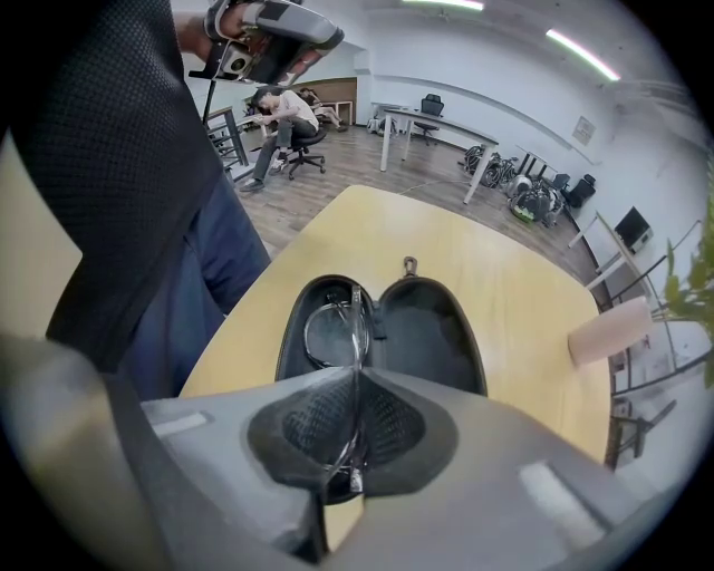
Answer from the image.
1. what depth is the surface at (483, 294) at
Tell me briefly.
Approximately 184 millimetres.
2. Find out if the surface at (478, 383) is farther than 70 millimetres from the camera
yes
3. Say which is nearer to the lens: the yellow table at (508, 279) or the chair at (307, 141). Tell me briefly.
That's the yellow table.
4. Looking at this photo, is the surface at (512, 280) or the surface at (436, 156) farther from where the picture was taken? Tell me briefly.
The more distant is the surface at (436, 156).
